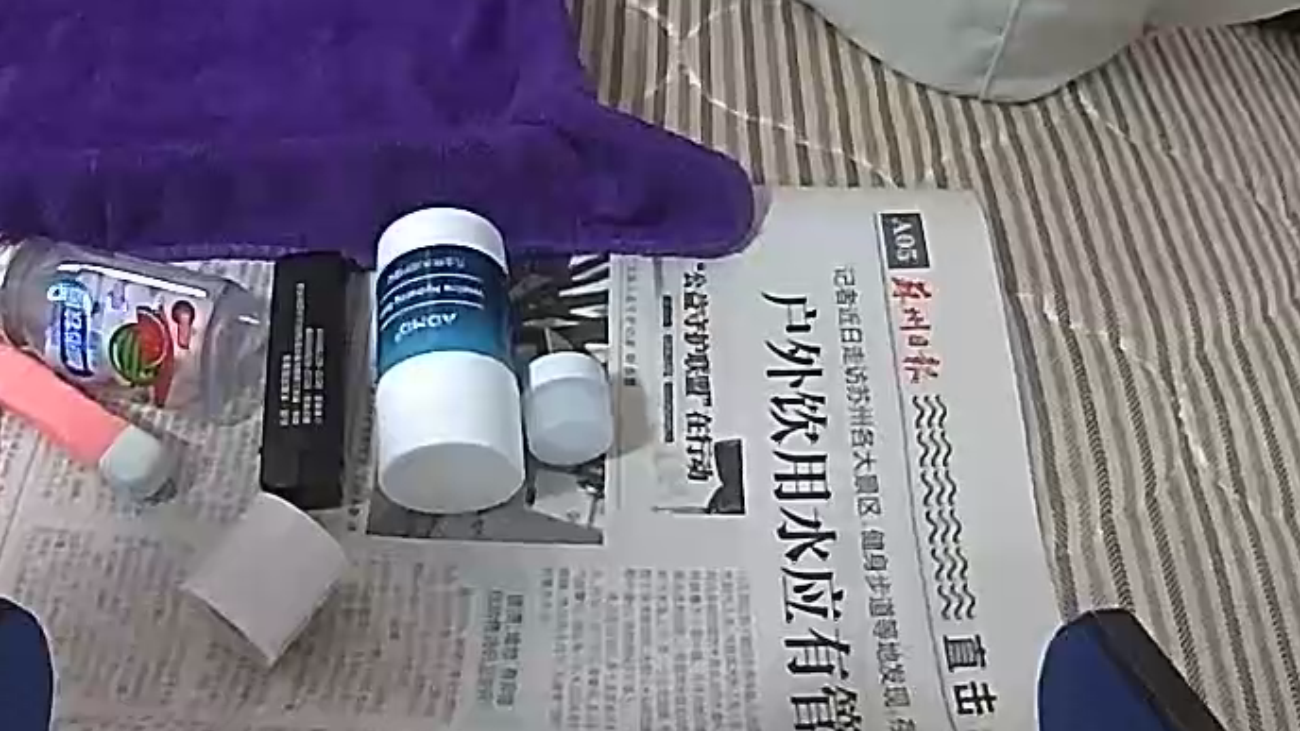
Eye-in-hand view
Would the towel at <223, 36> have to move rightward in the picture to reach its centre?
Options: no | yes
yes
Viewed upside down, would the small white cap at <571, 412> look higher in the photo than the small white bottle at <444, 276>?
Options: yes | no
yes
